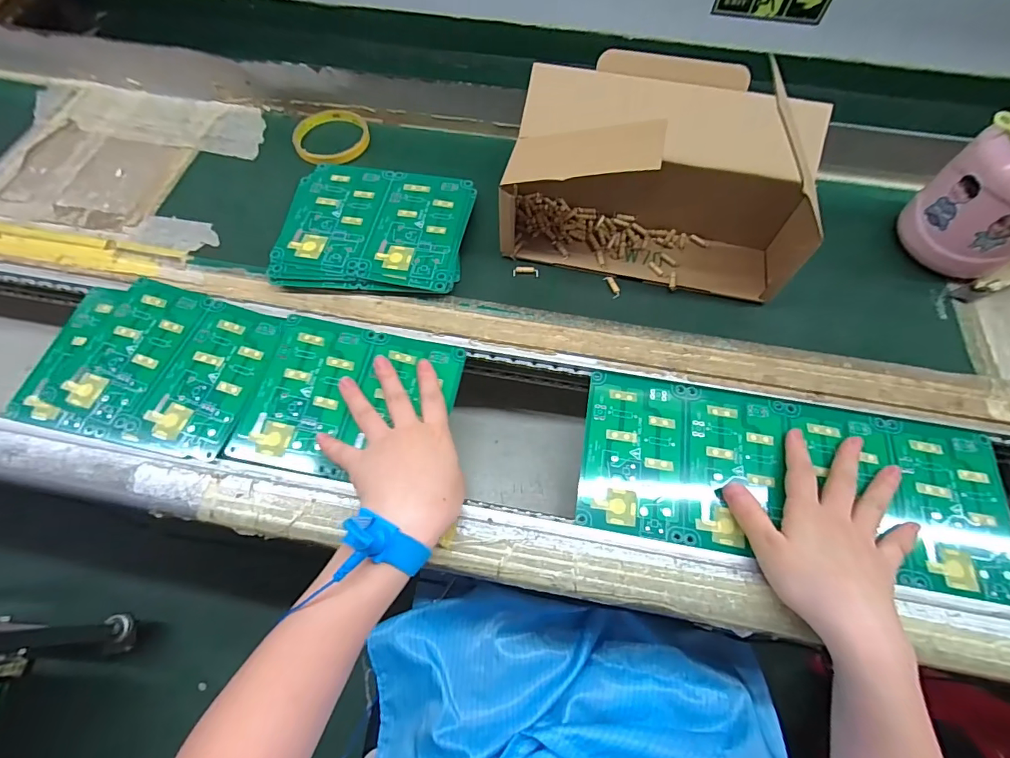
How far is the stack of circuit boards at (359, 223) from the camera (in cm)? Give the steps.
Endpoints: (283, 221), (462, 241)
True size ≈ 18.0 cm
Size in the image = √((462 − 283)² + (241 − 221)²) = 180 px
Focal length ≈ 460 px
Depth = focal length × true size / size in the image = 460 × 18.0 / 180 = 46.0 cm
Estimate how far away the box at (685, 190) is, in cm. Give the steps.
Endpoints: (500, 180), (816, 180)
True size ≈ 29.0 cm
Size in the image = 816 − 500 = 316 px
Depth = focal length × true size / size in the image = 460 × 29.0 / 316 = 42.2 cm
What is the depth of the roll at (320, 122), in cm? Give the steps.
Endpoints: (291, 137), (370, 137)
True size ≈ 9.1 cm
Size in the image = 370 − 291 = 79 px
Depth = focal length × true size / size in the image = 460 × 9.1 / 79 = 53.0 cm
